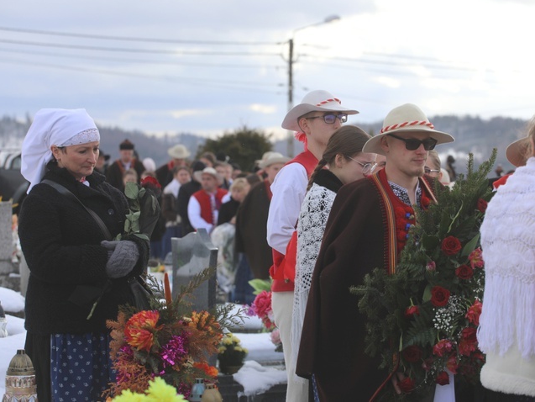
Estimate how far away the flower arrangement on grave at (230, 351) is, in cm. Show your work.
Edge pixels: (231, 333), (231, 375)
Actual size ≈ 34.2 cm
Apparent size = 375 - 333 = 42 px
Focal length ≈ 1510 px
Distance = focal length × actual size / apparent size = 1510 × 34.2 / 42 = 1229.6 cm
